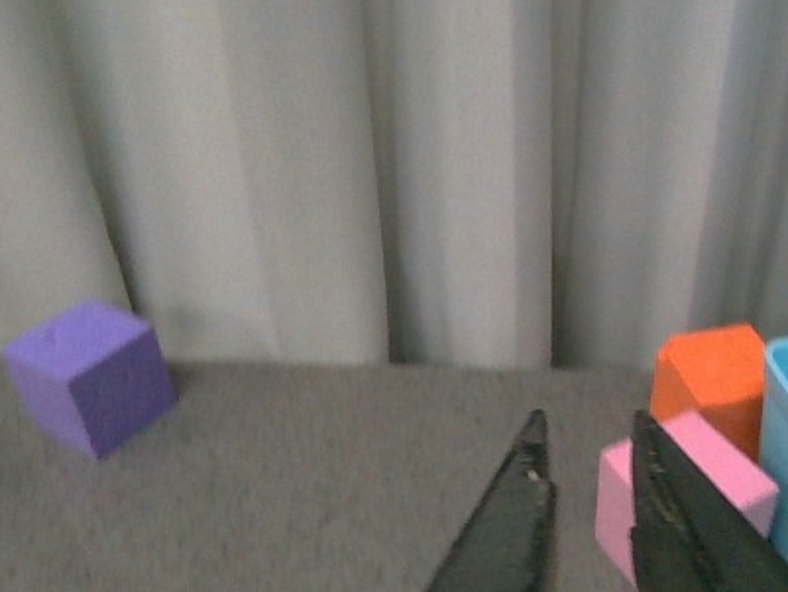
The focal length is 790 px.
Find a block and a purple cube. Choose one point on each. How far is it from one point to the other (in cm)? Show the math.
Block: at (710, 372), depth ≈ 42.2 cm
Purple cube: at (89, 374), depth ≈ 43.4 cm
Difference across the image ≈ 34.3 cm
Depth difference = 43.4 - 42.2 = 1.2 cm
Straight-line distance = √(difference across the image² + depth difference²) = √(34.3² + 1.2²) = 34.3 cm
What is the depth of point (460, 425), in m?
0.478
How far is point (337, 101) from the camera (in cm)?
44.2
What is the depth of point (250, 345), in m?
0.531
